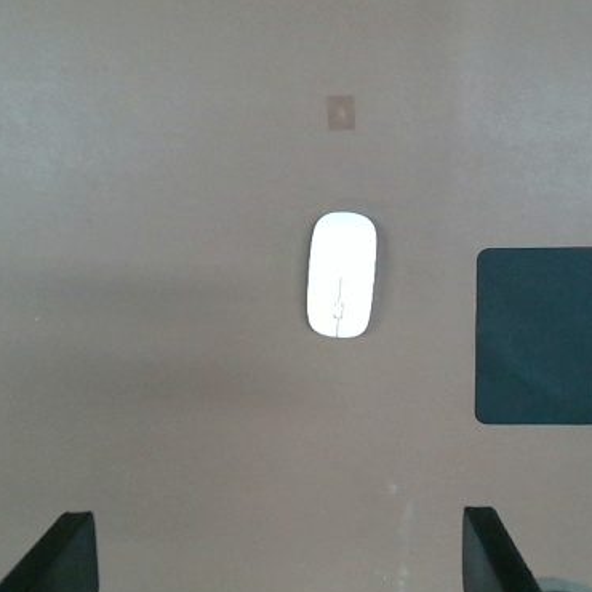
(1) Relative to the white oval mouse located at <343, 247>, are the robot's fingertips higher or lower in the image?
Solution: lower
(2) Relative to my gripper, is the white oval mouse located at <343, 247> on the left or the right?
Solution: right
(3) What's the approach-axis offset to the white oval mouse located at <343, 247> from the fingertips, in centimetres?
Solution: 39.4cm
